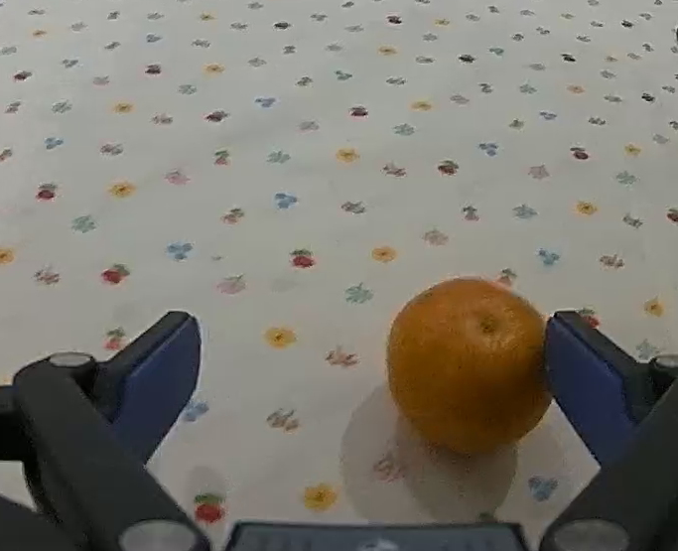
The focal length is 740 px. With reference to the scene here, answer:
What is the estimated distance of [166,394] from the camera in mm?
128

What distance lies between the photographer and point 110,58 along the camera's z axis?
0.980ft

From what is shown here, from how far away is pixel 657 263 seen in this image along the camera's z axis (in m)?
0.239

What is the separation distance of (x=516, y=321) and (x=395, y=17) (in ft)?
0.765

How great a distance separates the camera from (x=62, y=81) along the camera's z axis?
11.06 inches

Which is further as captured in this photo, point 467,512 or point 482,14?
point 482,14

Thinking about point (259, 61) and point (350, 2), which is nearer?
point (259, 61)

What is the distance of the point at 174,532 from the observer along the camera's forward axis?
0.067 meters

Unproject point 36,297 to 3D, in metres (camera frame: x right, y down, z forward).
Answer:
(-0.087, 0.009, 0.202)

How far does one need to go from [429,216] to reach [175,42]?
149 millimetres

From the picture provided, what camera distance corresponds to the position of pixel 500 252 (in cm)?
23.7

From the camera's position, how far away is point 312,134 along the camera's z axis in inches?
10.76

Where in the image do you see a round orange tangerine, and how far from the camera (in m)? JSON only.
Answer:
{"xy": [467, 363], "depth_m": 0.159}

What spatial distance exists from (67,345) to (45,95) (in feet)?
0.424

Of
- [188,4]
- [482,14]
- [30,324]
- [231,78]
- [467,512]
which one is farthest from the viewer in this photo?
[482,14]

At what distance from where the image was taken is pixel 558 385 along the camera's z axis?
0.142m

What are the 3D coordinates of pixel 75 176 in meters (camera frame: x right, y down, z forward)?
(-0.090, -0.032, 0.241)

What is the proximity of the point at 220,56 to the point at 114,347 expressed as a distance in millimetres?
162
